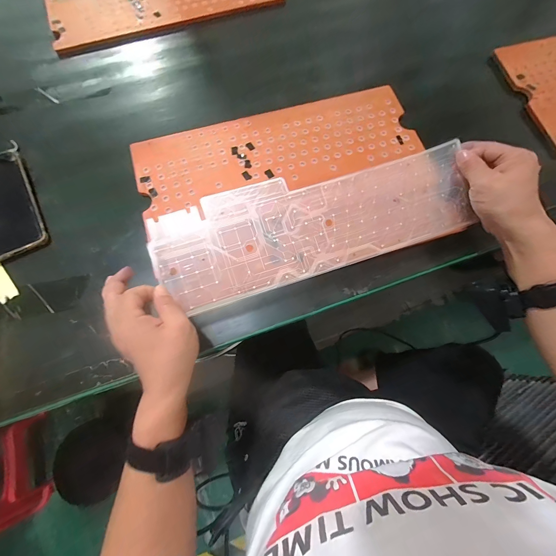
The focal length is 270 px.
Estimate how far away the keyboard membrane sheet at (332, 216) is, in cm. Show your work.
Edges: (152, 270), (459, 174)
True span ≈ 40.1 cm
Span in the image = √((459 − 152)² + (270 − 174)²) = 322 px
Depth = focal length × true span / span in the image = 270 × 40.1 / 322 = 33.6 cm
